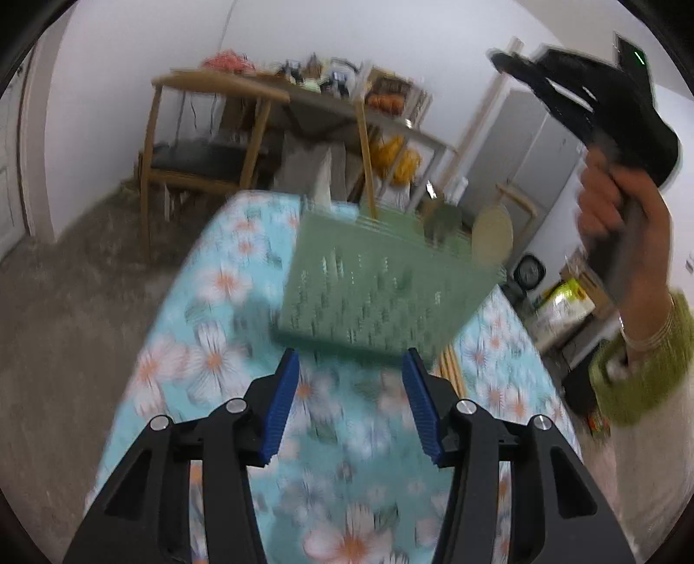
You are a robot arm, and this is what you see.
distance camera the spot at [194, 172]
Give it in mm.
Roughly 661 millimetres.
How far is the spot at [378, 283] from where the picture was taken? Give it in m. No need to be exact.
Roughly 0.21 metres.
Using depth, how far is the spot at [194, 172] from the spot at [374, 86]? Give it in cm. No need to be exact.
Roughly 90 centimetres.
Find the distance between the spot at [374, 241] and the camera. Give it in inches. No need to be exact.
Roughly 7 inches.
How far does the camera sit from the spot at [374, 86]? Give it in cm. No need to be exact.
Roughly 97 centimetres.
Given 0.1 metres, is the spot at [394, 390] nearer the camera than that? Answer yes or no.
No.
